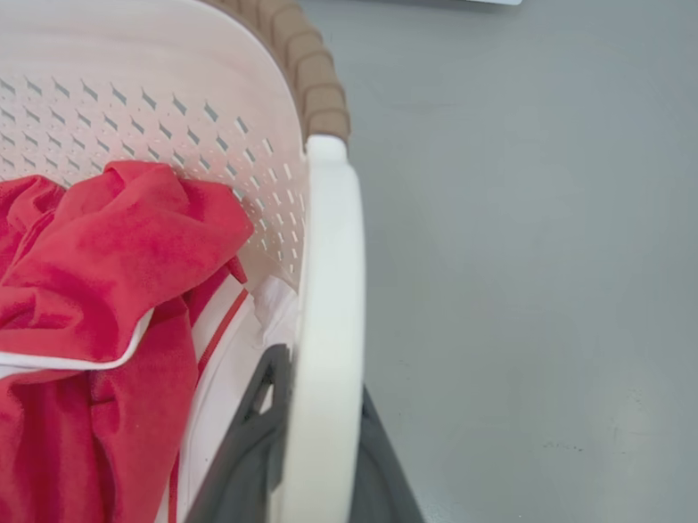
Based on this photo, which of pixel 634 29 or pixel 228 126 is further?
pixel 634 29

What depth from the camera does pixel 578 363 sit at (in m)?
0.215

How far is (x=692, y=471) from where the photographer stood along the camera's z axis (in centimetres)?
20.0

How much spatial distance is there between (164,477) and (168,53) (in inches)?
5.07

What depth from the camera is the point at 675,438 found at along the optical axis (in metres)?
0.204

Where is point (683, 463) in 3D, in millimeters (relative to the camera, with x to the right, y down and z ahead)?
(149, 90, 201)

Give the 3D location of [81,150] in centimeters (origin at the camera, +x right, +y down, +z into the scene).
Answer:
(-10.4, -4.4, 16.1)

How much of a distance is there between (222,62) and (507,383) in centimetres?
18.4

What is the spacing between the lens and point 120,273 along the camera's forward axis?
12.2 centimetres

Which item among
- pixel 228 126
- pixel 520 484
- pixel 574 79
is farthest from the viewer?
pixel 574 79

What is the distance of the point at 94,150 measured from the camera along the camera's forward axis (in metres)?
0.160

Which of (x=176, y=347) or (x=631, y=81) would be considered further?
(x=631, y=81)

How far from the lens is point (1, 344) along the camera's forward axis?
0.353 ft

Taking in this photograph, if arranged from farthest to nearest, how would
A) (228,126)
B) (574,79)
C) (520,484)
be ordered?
(574,79)
(520,484)
(228,126)

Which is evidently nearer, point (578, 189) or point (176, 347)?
point (176, 347)

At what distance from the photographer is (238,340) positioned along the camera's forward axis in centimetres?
15.6

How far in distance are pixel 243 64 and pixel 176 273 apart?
0.064 meters

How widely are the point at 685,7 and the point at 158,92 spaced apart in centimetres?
31.8

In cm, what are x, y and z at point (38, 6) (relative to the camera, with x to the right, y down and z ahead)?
(-8.6, -7.1, 11.2)

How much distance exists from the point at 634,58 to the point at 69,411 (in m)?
0.332

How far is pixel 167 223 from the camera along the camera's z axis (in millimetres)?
133

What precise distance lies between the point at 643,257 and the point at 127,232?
234 mm

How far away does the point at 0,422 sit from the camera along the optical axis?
107mm
